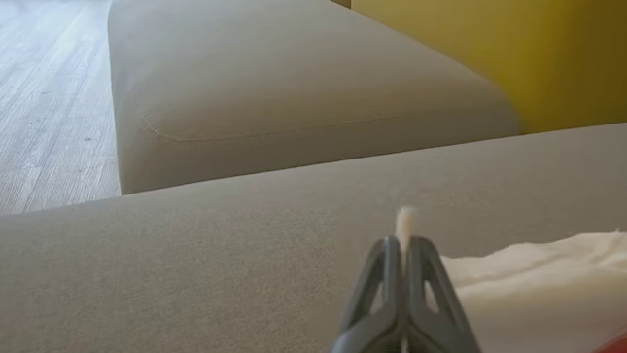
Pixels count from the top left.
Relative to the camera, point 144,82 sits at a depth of 0.73 m.
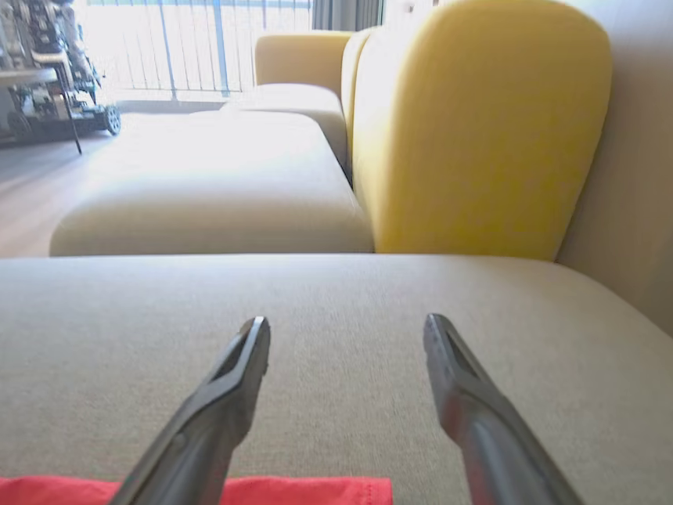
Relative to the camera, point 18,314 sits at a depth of 0.35 m.
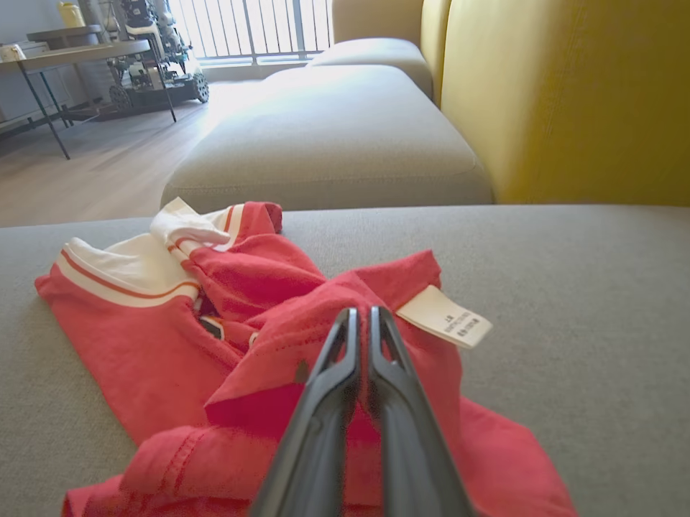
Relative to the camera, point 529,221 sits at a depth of 0.33 m.
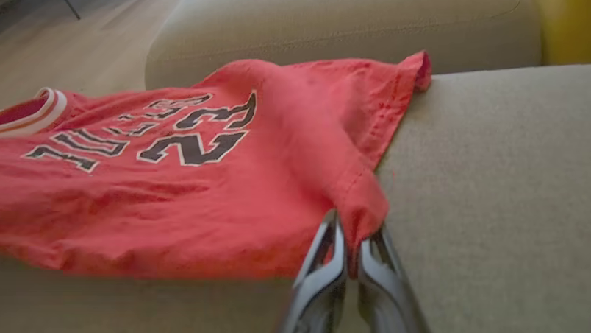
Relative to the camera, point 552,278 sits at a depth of 0.14 m.
